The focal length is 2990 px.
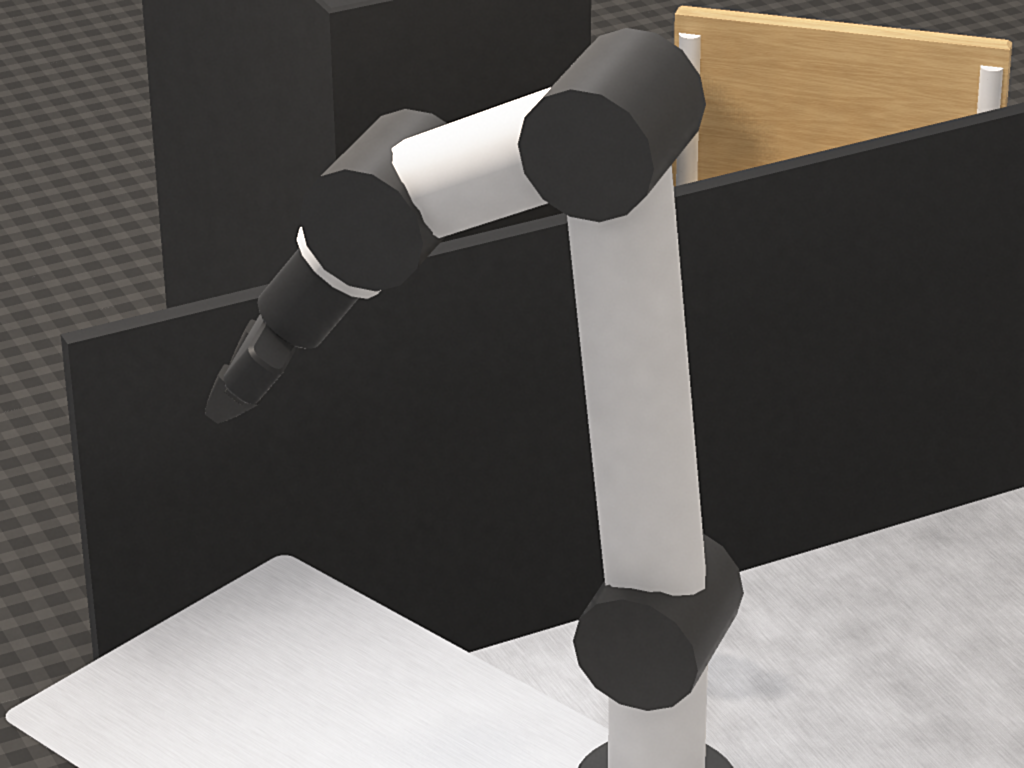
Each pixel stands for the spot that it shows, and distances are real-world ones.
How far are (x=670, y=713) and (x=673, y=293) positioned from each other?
0.361 m

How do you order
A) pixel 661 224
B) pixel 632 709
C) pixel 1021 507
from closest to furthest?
pixel 661 224, pixel 632 709, pixel 1021 507

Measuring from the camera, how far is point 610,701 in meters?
2.369

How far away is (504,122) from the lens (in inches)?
85.04

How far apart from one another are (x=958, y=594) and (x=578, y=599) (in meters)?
0.550

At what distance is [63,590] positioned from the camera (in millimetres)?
4166

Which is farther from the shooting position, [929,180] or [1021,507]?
[929,180]

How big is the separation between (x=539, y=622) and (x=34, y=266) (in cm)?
207.0

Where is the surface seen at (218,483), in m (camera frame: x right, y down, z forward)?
(-0.280, 0.095, 2.857)

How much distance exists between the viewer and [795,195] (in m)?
3.013

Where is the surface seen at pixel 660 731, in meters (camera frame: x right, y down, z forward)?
(0.116, 0.272, 2.346)

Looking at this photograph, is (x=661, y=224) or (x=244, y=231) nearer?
(x=661, y=224)

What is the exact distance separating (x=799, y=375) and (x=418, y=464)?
0.438 metres

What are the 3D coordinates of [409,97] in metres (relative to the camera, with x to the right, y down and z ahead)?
(-0.114, -0.320, 3.339)

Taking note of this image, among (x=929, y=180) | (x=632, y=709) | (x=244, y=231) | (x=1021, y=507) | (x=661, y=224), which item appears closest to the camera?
(x=661, y=224)

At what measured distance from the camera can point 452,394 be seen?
2934mm

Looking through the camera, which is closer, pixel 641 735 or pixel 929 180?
pixel 641 735

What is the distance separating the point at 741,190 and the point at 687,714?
783 mm

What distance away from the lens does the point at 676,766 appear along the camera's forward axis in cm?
236.6

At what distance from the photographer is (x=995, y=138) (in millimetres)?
3098

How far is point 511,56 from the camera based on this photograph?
132.87 inches

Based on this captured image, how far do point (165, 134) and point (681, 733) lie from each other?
1.756 metres

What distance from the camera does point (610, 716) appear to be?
2.377m
